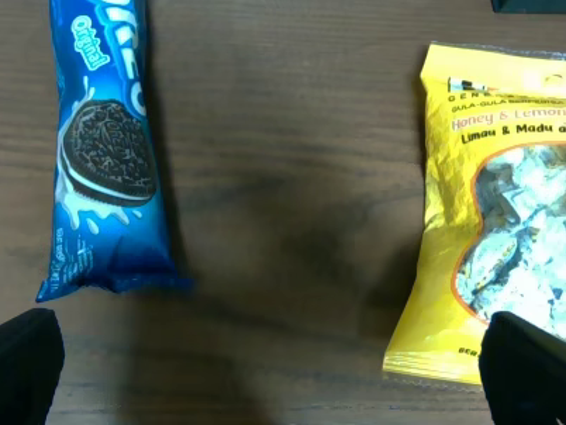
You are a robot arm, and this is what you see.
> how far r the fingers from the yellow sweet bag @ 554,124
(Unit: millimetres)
The gap is 151 millimetres.
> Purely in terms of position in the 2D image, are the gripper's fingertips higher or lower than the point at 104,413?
In the 2D image, the gripper's fingertips appear higher than the point at 104,413.
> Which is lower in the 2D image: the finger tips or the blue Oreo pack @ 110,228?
In the 2D image, the finger tips appear lower than the blue Oreo pack @ 110,228.
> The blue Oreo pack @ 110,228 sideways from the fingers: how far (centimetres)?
Just about 5.5 centimetres left.
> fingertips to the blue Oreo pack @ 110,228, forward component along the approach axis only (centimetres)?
Approx. 6.6 centimetres.
